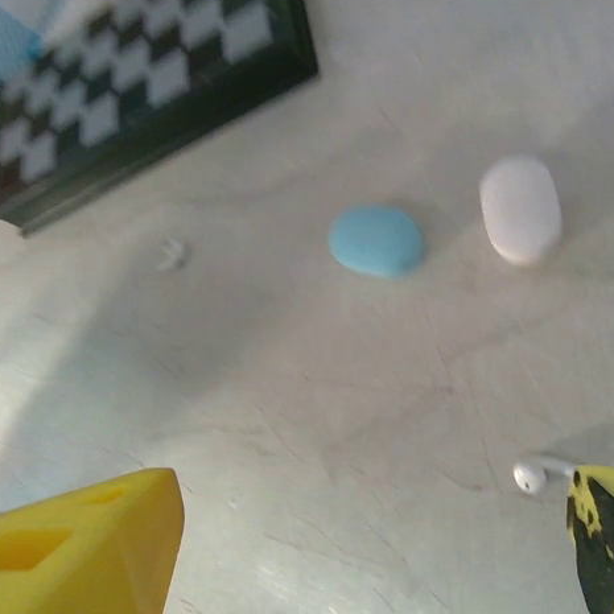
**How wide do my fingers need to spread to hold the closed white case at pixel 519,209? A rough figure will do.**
approx. 4cm

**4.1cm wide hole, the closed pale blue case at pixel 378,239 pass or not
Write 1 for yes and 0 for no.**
0

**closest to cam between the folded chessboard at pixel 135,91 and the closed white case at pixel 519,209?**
the closed white case

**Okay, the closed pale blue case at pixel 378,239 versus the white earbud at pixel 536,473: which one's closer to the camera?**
the white earbud

